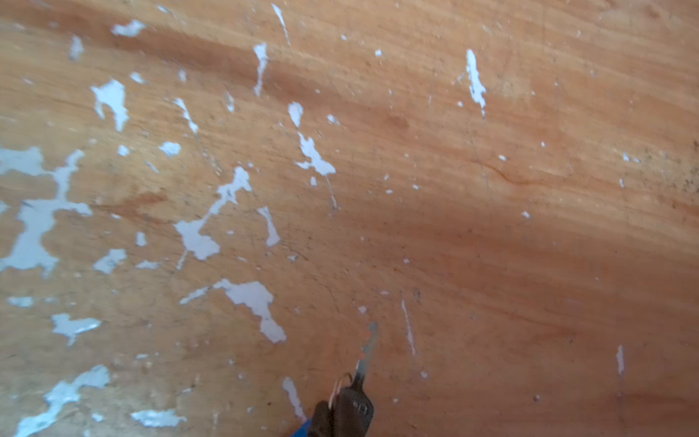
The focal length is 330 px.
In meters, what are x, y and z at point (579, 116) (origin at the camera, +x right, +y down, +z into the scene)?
(0.120, -0.049, 0.181)

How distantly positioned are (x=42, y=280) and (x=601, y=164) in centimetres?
24.8

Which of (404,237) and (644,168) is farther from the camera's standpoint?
(644,168)

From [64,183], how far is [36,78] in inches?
1.58

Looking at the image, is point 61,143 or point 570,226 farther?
point 570,226

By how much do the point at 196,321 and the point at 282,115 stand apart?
8.4 cm

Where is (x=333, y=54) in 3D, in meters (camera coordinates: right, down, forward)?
(-0.008, -0.069, 0.153)

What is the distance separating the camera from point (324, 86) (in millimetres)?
149

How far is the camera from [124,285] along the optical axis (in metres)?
0.114

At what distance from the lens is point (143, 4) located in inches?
5.34

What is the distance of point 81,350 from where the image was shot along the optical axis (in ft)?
0.352

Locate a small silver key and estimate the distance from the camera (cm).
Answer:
[367,350], 13.1 cm

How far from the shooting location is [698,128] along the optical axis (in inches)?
7.91

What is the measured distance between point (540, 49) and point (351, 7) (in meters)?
0.104

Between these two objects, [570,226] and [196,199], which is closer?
[196,199]

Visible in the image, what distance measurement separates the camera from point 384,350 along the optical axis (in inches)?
5.21

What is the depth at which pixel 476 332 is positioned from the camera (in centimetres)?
14.4

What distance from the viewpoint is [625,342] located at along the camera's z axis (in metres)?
0.161
